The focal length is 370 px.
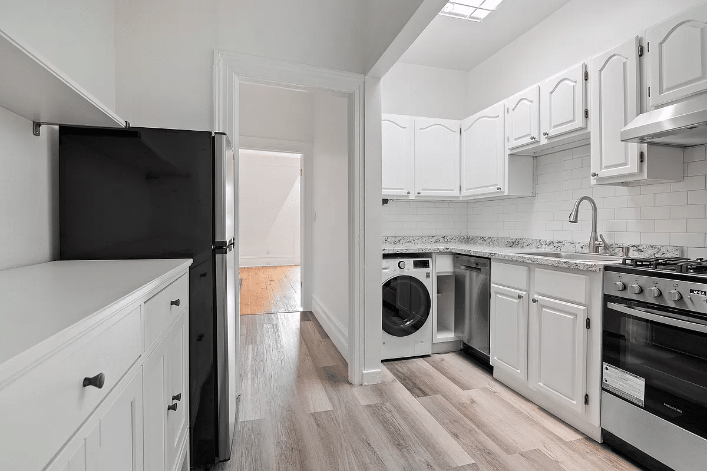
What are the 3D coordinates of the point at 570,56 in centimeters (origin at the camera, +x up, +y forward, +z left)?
(136, 277, -164)

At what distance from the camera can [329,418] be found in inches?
83.3

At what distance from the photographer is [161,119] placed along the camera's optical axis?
6.88 ft

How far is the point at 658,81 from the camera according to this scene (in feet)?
6.02

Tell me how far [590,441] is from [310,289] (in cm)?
337

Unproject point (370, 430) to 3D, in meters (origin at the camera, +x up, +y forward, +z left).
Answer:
(-1.06, 1.99, -0.09)

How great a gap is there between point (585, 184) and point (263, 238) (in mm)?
7354

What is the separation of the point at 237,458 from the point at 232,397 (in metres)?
0.28

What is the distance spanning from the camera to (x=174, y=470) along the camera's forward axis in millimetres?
1211

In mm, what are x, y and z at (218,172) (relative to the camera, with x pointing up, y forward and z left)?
(275, 1599, 592)

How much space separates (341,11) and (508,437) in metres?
2.82

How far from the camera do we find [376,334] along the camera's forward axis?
8.52 ft

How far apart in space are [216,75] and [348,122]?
2.95 feet

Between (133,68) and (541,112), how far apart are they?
2657 millimetres

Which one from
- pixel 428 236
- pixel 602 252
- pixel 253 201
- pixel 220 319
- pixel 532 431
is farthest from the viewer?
pixel 253 201

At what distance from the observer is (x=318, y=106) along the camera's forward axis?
13.4 ft

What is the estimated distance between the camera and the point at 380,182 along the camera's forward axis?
101 inches

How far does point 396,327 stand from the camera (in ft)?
9.91

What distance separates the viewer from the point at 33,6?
140 cm

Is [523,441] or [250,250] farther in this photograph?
[250,250]

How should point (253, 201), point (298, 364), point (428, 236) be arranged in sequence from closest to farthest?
point (298, 364) < point (428, 236) < point (253, 201)

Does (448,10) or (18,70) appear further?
(448,10)

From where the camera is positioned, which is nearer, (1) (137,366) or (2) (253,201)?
(1) (137,366)
